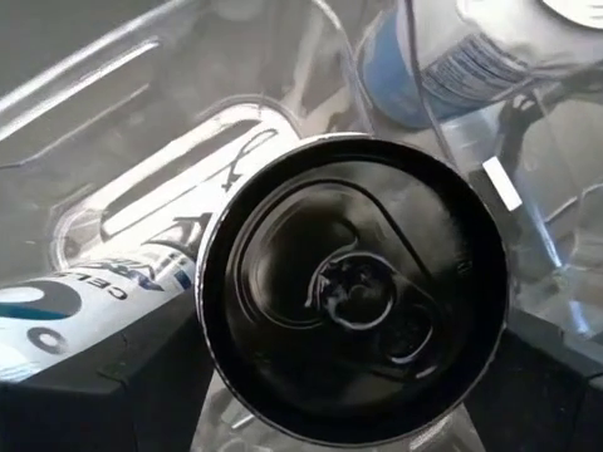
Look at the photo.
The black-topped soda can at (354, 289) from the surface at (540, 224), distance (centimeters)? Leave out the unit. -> 20.5
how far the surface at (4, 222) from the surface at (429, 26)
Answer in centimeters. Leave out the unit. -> 22.1
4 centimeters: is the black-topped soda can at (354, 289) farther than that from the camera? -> yes
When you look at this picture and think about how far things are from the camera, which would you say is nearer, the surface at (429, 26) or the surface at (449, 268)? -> surface at (449, 268)
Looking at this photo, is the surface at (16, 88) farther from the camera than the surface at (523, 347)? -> yes
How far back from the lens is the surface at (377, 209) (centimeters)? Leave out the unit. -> 8.2
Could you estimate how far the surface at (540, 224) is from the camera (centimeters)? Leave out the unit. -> 24.0
